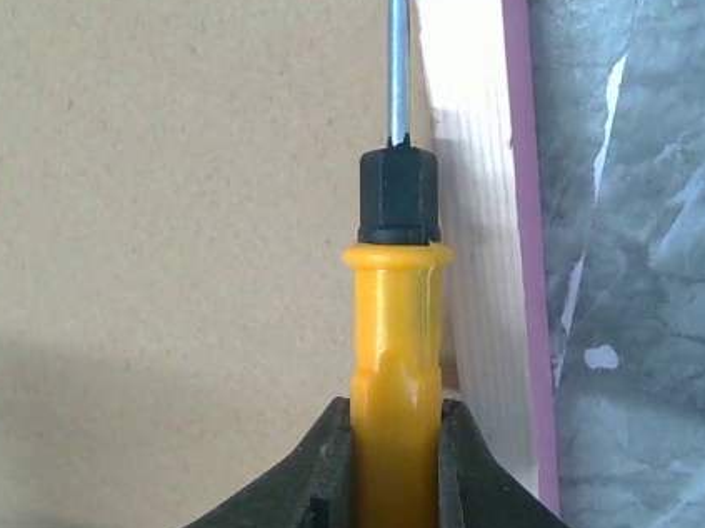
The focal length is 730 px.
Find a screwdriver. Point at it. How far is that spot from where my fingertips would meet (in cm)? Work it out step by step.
Where the fingertips would meet: pixel (401, 411), depth ≈ 14.9 cm
Screwdriver: pixel (399, 255), depth ≈ 11.8 cm
Forward = object depth − fingertip depth = 11.8 − 14.9 = -3.1 cm
Right of the fingertips ≈ 0.1 cm
Down from the fingertips ≈ -2.9 cm
Distance = √(forward² + right² + down²) = √((-3.1)² + 0.1² + (-2.9)²) = 4.2 cm
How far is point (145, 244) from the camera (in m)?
0.18
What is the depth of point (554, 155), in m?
0.14
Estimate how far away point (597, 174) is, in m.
0.14
